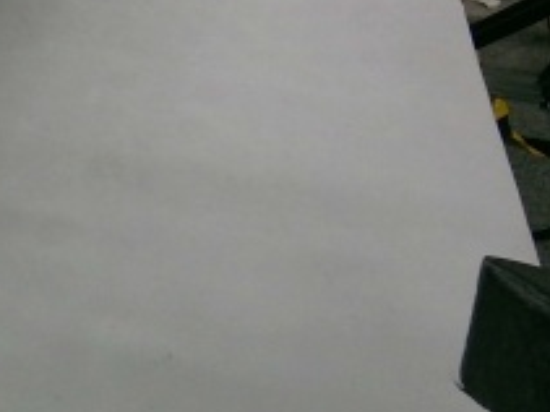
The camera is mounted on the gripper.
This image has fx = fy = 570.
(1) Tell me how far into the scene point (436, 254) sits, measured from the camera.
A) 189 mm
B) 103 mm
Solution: A) 189 mm
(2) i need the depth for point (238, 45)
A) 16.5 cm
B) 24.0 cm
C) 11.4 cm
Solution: B) 24.0 cm
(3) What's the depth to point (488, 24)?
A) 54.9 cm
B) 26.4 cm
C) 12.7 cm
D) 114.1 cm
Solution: D) 114.1 cm
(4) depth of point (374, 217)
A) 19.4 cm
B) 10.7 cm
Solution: A) 19.4 cm
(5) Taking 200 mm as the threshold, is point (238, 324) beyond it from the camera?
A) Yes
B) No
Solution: B) No
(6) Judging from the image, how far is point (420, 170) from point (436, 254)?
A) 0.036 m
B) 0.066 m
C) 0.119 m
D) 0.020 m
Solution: A) 0.036 m
